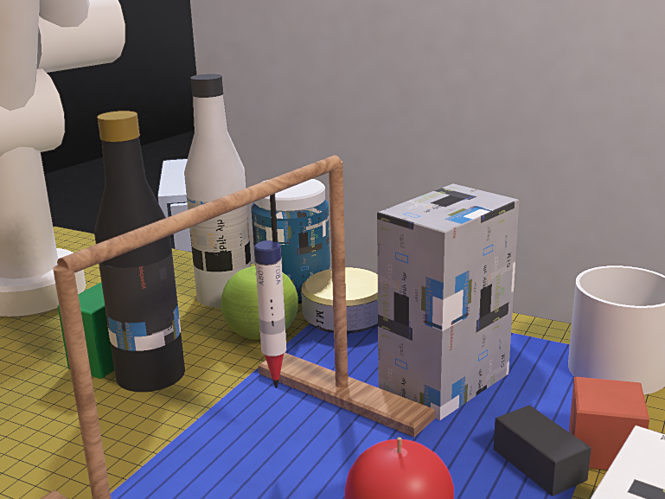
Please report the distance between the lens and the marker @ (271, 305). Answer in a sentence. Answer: The z-distance from the camera to the marker @ (271, 305) is 559mm.
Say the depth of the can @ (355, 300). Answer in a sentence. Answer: The z-distance from the camera to the can @ (355, 300) is 759mm.
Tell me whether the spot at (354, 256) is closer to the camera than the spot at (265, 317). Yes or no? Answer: no
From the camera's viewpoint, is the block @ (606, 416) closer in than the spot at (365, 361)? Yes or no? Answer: yes
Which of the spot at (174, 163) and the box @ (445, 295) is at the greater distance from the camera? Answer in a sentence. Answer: Between the box @ (445, 295) and the spot at (174, 163), the one that lies farther from the camera is the spot at (174, 163).
